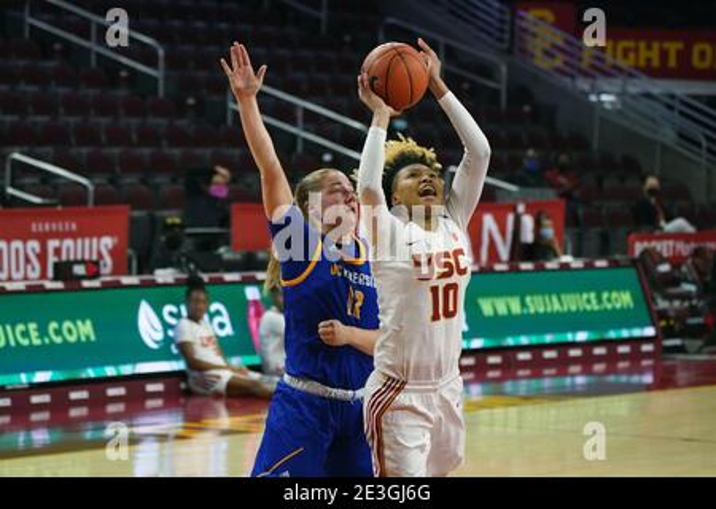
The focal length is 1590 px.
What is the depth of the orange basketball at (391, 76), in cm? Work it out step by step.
Endpoints: (395, 41), (396, 111)
Physical size ≈ 30.5 cm
Size in pixels = sqrt((396 - 395)^2 + (111 - 41)^2) = 70 px
Depth = focal length * physical size / size in pixels = 1590 * 30.5 / 70 = 692.8 cm
